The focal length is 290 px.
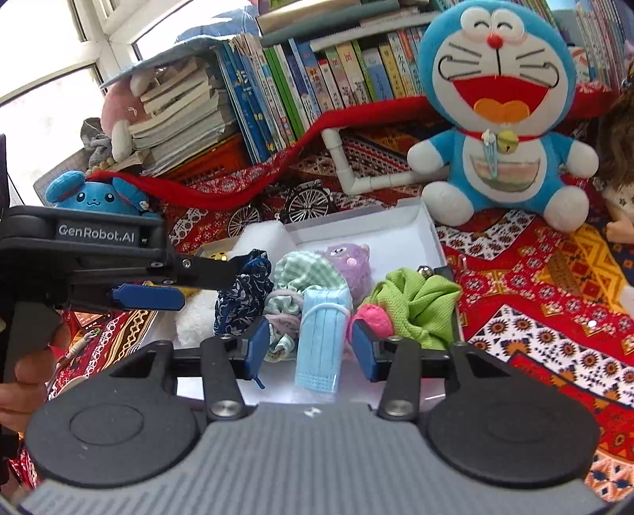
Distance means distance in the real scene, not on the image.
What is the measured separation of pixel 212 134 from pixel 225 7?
38.8 cm

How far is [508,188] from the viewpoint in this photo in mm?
253

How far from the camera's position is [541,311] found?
0.183 m

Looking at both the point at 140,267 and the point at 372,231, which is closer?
the point at 140,267

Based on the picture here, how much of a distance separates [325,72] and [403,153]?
0.172 metres

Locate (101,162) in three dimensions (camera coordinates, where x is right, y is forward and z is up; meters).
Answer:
(-0.446, 0.484, 0.189)

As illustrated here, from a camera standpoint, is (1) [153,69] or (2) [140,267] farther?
(1) [153,69]

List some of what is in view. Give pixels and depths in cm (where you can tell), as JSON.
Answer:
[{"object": "pleated pale-blue face mask", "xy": [323, 340], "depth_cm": 19.5}, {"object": "crumpled lime-green mesh cloth", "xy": [411, 305]}, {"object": "pink knobbly ball", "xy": [375, 319]}, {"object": "fuzzy lilac plush", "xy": [351, 263], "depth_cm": 26.0}]

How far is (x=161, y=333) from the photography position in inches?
11.61

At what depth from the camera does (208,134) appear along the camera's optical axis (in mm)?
411

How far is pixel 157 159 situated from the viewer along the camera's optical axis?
459 mm

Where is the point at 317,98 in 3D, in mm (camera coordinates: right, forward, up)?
(6, 416, 238)

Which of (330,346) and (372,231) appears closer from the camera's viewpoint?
(330,346)

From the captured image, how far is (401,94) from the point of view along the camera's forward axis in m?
0.404

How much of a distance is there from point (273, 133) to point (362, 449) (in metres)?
0.455

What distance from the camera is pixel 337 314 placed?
7.68 inches

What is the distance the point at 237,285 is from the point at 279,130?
1.020 ft

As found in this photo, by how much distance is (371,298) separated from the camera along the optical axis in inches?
7.53
